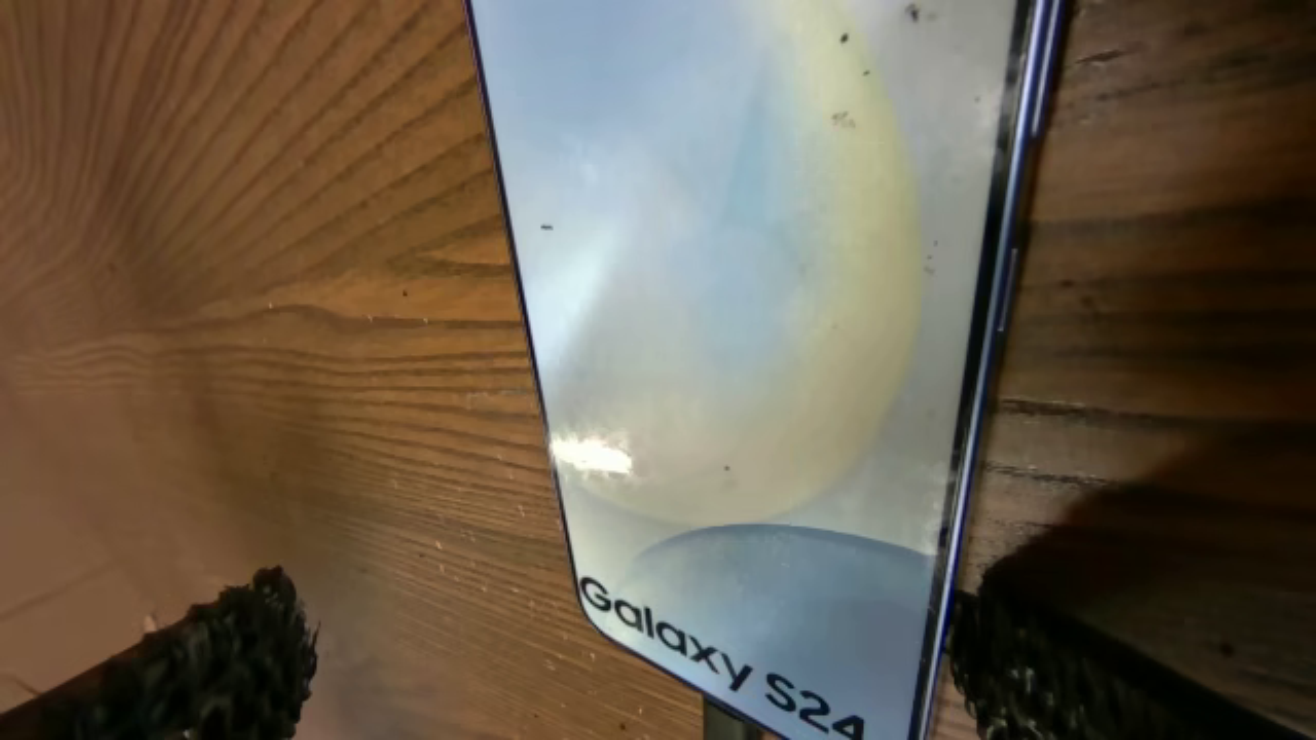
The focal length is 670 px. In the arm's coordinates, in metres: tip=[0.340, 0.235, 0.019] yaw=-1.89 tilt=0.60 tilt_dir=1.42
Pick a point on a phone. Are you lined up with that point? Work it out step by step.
Phone: pixel (761, 151)
Spot straight below the gripper: (719, 530)
Gap right in the image ≈ 0.001 m
Gap up in the image ≈ 0.060 m
Image right, in the arm's axes = (cos(yaw), sin(yaw)) = (cos(-1.89), sin(-1.89)) = (-0.314, -0.949)
Image up, in the arm's axes = (-sin(yaw), cos(yaw)) = (0.949, -0.314)
Move = gap right × image right + gap up × image up = 0.001 × (-0.314, -0.949) + 0.060 × (0.949, -0.314) = (0.057, -0.020) m
Target = tip + move = (0.340, 0.235) + (0.057, -0.020) = (0.397, 0.215) m
Distance to move = √(0.057² + (-0.020)²) = 0.060 m
Lined up (within 0.02 m)? 0.060 ≥ 0.02, so no
